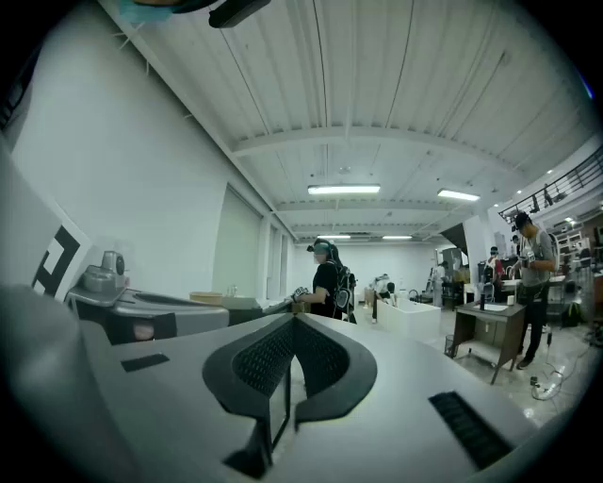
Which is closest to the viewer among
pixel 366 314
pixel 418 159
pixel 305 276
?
pixel 418 159

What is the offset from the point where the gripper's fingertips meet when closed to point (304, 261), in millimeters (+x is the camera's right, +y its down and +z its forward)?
(236, 575, 4679)

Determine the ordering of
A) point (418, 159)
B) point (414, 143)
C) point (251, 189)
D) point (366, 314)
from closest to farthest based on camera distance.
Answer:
point (414, 143) → point (418, 159) → point (251, 189) → point (366, 314)

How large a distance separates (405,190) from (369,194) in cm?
73.4

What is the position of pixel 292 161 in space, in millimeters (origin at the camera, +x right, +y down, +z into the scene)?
(-82, -1226, 1984)

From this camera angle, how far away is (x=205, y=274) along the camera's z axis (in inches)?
56.12

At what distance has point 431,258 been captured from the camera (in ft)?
12.807

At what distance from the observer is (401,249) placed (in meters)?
4.216

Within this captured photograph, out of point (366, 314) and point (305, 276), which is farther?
point (305, 276)

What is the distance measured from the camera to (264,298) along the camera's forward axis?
2933 millimetres

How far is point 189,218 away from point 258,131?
4.227ft

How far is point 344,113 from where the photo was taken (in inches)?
46.63

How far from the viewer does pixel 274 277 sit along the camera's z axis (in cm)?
375.3

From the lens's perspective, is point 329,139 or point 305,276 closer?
point 329,139

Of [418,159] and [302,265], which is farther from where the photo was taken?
[302,265]

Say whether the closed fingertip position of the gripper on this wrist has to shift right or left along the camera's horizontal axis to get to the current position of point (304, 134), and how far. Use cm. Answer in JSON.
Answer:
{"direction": "right", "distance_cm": 8.4}

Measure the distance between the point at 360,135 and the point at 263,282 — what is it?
300.2cm

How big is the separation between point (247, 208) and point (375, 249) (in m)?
4.086

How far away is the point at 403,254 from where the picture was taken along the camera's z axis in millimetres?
4171

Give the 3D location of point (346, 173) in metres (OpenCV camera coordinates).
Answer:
(0.632, -0.918, 1.712)

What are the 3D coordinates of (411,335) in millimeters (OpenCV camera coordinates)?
(1872, 1523, 1752)

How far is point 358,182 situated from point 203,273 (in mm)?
2734

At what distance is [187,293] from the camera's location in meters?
1.163

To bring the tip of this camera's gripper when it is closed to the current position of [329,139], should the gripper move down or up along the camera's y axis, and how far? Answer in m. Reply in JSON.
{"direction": "up", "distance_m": 1.194}

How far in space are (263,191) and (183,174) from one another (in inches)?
60.21

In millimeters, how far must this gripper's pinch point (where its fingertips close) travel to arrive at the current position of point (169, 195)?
1476

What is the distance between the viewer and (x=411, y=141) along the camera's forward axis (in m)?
1.197
